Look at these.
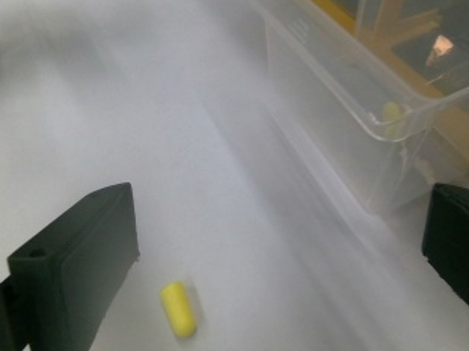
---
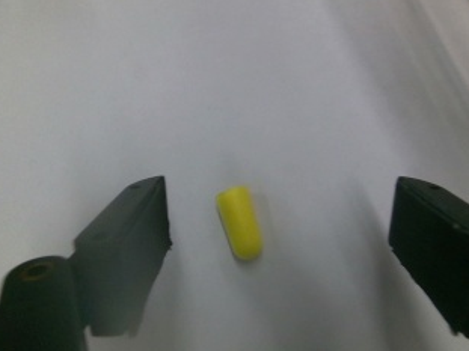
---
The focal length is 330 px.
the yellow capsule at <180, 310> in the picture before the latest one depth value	161 mm
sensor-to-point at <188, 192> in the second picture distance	132 mm
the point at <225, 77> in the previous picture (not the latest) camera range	262 mm
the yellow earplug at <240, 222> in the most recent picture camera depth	116 mm
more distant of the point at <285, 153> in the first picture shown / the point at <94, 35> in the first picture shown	the point at <94, 35> in the first picture shown
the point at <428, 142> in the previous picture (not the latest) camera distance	113 mm
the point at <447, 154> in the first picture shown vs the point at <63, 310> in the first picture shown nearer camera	the point at <63, 310> in the first picture shown
